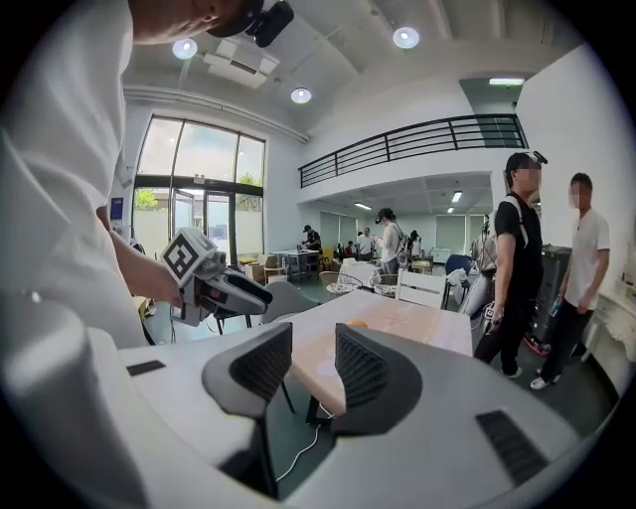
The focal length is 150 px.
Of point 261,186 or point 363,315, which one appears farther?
point 261,186

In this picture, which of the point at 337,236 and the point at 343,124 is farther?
the point at 337,236

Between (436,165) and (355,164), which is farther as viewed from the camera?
(355,164)

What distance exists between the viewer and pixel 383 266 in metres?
2.050

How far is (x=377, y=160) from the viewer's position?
128.78 inches

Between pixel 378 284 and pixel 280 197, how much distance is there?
4.171 meters

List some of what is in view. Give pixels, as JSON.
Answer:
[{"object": "food", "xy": [357, 323]}]

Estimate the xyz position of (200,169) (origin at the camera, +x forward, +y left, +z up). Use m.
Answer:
(3.106, 3.136, 2.211)

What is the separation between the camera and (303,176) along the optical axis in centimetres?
510.3

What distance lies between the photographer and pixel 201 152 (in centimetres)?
303.4

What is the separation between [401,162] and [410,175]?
1.255 feet

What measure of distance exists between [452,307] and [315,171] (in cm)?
519.6

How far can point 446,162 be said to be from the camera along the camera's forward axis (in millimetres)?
2149

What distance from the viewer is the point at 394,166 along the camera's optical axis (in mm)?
2888

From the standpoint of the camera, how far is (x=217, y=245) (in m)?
3.664

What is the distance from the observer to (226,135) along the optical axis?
11.227 feet

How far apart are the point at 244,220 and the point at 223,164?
1.776m

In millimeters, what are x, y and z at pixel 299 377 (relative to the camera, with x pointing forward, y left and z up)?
(368, 53, -371)
